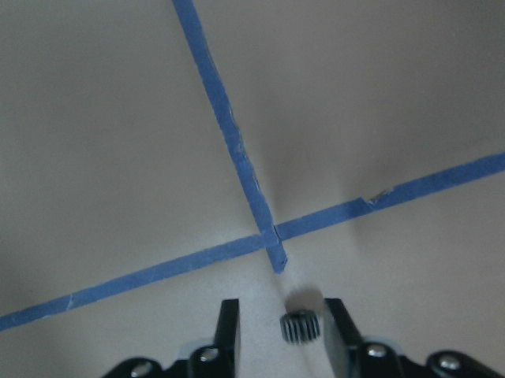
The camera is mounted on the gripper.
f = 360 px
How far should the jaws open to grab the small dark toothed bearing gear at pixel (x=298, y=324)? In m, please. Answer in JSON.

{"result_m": 0.021}

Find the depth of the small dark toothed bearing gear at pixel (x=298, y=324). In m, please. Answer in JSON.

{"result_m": 0.208}

